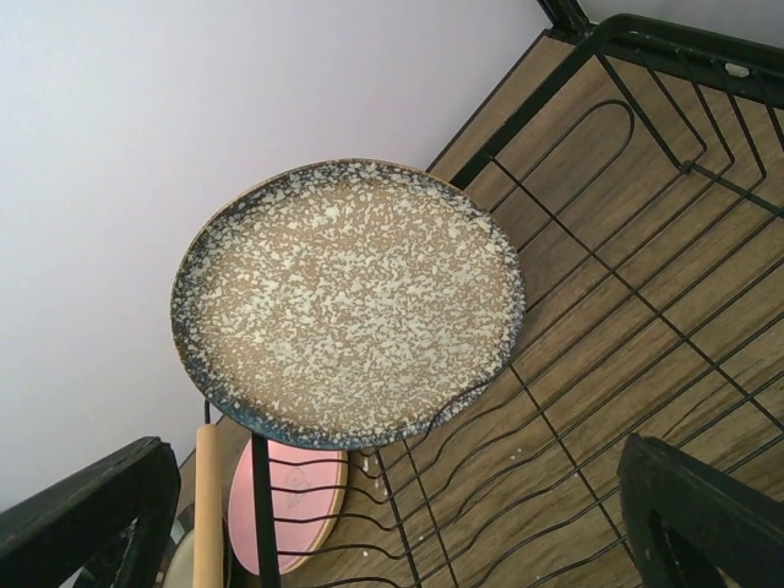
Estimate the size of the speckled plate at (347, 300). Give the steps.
Actual span ≈ 26.8 cm
Opposite edges: (182, 359), (513, 249)
Span in pixels = √((513 − 182)² + (359 − 249)²) = 349 px
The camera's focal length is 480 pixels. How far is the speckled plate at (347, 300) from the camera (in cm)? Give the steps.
Distance from the camera = focal length × actual span / span in pixels = 480 × 26.8 / 349 = 36.9 cm
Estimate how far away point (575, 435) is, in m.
0.373
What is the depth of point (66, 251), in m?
0.614
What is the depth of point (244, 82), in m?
0.566
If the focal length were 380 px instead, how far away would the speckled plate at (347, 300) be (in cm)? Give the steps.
Distance from the camera = focal length × actual span / span in pixels = 380 × 26.8 / 349 = 29.2 cm
